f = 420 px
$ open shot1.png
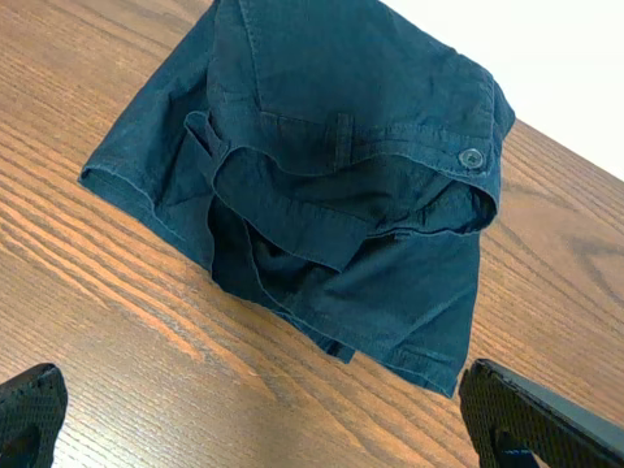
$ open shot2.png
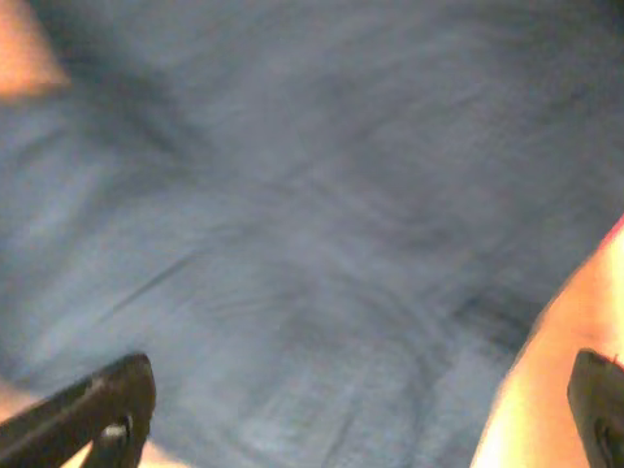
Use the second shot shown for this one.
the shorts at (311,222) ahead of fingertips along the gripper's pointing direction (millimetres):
209
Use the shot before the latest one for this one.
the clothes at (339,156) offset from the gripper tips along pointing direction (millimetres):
240
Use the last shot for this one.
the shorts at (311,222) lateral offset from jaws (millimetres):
left 36
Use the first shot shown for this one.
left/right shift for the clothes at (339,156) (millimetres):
right 57
